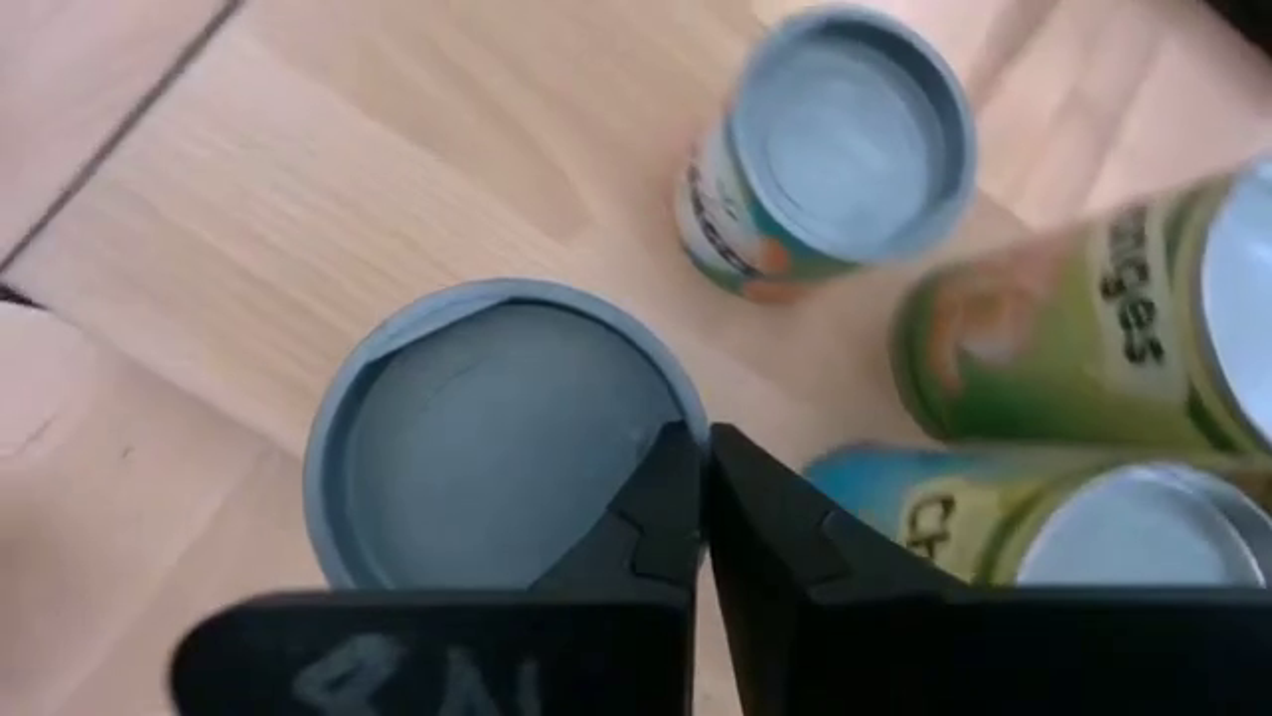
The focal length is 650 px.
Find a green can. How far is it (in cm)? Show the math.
Position in the image: (823, 187)
Edges: (730, 106), (942, 235)
Size in pixels = sqrt((942 - 730)^2 + (235 - 106)^2) = 248 px
Real size ≈ 6.2 cm
Distance = focal length * real size / size in pixels = 650 * 6.2 / 248 = 16.2 cm
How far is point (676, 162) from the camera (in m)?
0.21
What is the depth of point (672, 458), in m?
0.09
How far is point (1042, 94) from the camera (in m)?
0.30
